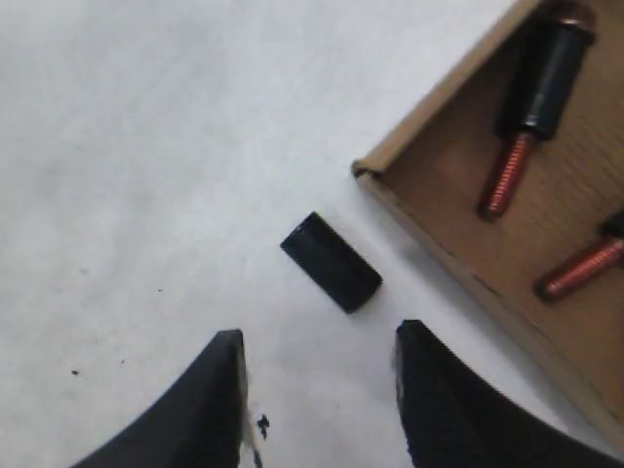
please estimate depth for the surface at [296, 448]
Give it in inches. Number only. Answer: 6.1
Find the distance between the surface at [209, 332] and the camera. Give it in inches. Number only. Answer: 6.1
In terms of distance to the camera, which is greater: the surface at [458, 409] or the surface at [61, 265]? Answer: surface at [61, 265]
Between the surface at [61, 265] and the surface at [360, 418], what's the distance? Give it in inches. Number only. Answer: 4.2
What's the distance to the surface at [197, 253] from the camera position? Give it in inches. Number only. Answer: 6.0
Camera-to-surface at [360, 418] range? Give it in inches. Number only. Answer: 6.1
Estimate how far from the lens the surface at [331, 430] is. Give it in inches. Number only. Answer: 6.1
